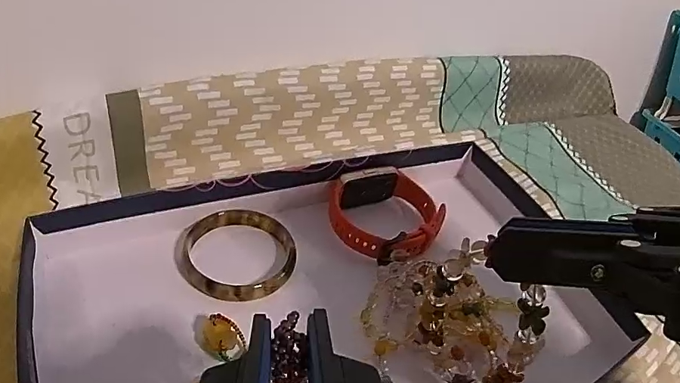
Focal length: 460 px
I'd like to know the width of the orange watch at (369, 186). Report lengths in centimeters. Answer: 6.7
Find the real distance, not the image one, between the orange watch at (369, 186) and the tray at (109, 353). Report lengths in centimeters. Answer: 17.9
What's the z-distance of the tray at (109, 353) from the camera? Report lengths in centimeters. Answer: 20.0
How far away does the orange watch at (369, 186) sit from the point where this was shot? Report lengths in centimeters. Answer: 28.5
